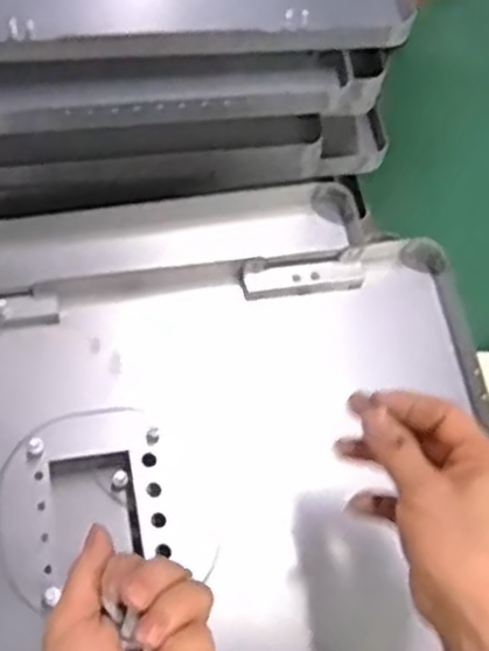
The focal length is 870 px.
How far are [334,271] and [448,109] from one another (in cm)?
72.4

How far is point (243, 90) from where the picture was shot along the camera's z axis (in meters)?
0.788

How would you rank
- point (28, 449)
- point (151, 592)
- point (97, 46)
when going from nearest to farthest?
1. point (151, 592)
2. point (28, 449)
3. point (97, 46)

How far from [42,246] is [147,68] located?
194mm

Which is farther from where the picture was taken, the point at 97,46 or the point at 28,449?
the point at 97,46

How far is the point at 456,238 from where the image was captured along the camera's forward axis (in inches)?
48.00

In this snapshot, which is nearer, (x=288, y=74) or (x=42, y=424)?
(x=42, y=424)

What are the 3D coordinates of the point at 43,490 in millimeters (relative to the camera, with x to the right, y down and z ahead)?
(-142, 117, 597)

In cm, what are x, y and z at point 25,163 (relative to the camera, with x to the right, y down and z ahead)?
(-20.5, -14.9, 80.6)

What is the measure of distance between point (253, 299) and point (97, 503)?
0.649 ft

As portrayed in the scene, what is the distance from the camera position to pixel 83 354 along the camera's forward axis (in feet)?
2.079

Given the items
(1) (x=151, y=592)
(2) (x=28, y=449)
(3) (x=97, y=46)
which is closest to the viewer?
(1) (x=151, y=592)

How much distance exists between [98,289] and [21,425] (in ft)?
0.388

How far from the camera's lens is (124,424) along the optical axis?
620 mm

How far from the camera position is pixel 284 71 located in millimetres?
801

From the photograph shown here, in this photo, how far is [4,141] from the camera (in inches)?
31.02

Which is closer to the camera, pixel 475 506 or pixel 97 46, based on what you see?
pixel 475 506

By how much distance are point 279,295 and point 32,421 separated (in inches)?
8.40

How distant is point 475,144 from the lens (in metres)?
1.309

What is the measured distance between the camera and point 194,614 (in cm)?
40.5

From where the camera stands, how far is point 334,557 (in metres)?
0.612

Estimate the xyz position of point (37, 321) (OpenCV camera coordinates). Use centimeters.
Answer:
(-15.5, -0.2, 64.1)

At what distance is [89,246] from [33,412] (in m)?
0.171
